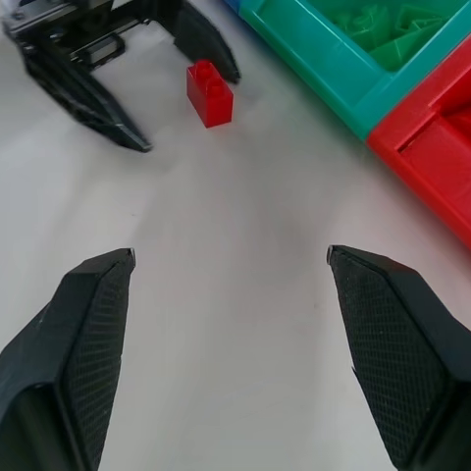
Holding the camera still, in which sideways direction must the square green block at (362, 53) be moved to be centred in the image?
left
For the square green block at (362, 53) to end up at the red block at (210, 93), does it shift right or left?
left
The gripper's maximum opening is 0.05m. Is the red block at (210, 93) too wide to go between the fingers?
no
